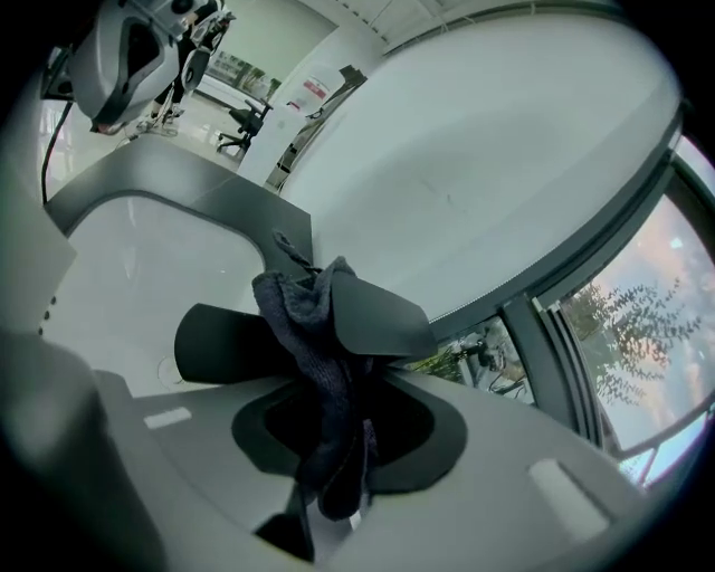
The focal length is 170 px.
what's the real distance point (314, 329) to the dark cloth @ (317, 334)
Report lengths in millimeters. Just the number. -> 4
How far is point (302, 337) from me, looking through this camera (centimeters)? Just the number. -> 8.4
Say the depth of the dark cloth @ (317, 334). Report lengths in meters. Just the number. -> 0.084
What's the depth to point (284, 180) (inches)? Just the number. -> 65.4
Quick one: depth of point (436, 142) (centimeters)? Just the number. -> 26.7
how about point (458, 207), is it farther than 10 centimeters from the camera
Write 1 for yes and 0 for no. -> 1
